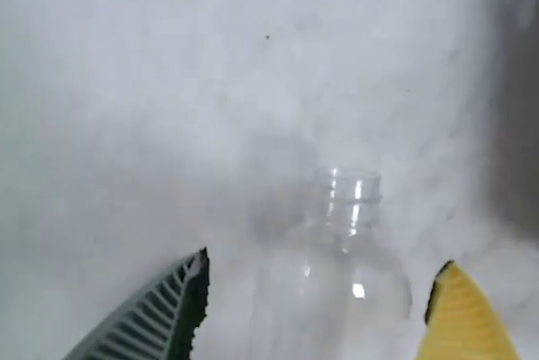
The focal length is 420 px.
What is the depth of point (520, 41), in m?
0.13
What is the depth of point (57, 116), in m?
0.13
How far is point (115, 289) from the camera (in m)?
0.14
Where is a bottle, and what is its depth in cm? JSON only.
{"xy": [332, 293], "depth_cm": 13.9}
